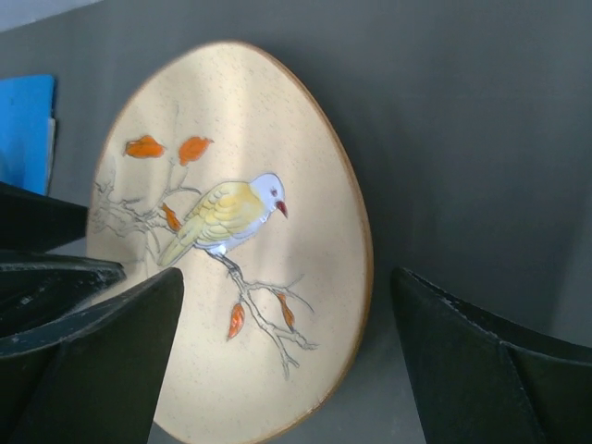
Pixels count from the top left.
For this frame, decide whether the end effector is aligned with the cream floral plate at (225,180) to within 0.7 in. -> No.
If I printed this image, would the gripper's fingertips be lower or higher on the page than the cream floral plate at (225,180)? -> Lower.
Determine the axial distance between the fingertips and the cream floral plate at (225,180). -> About 2.6 in.
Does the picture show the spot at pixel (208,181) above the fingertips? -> Yes.
